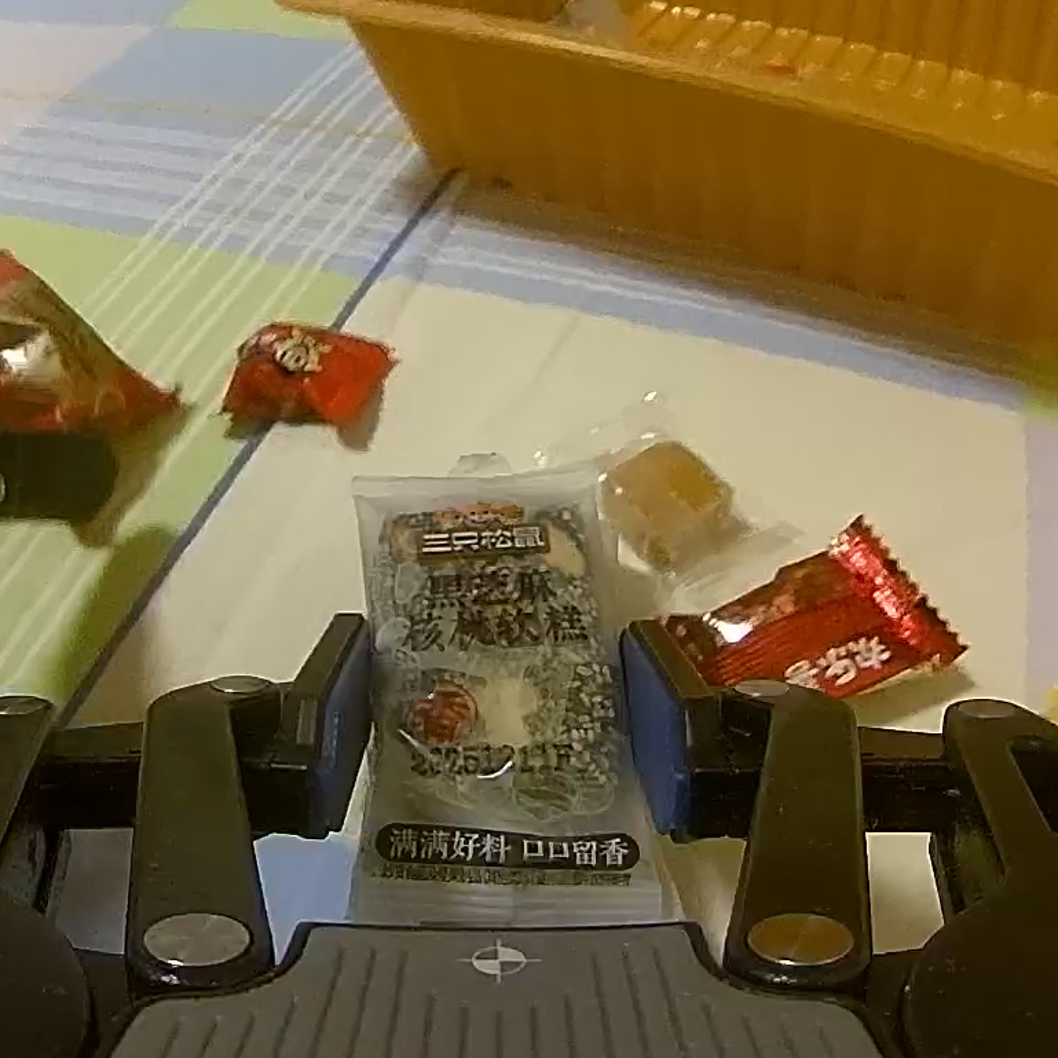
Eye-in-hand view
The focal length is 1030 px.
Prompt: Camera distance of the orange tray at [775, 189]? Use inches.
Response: 9.8

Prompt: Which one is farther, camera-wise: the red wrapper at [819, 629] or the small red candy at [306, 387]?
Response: small red candy

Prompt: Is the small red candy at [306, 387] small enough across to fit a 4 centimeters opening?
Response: Yes

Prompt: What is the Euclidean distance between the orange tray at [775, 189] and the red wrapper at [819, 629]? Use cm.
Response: 12.1

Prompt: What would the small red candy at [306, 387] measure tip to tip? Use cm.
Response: 3.7

